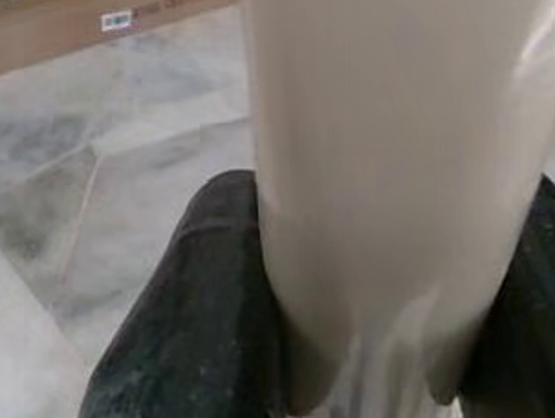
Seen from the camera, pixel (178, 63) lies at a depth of 114.6 cm.
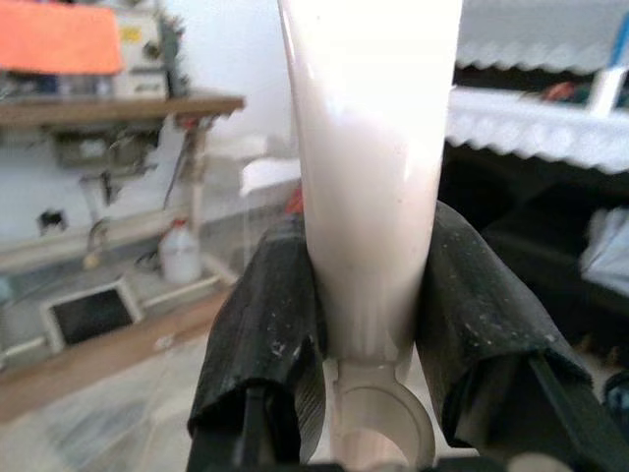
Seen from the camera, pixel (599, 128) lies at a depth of 82.4 cm.
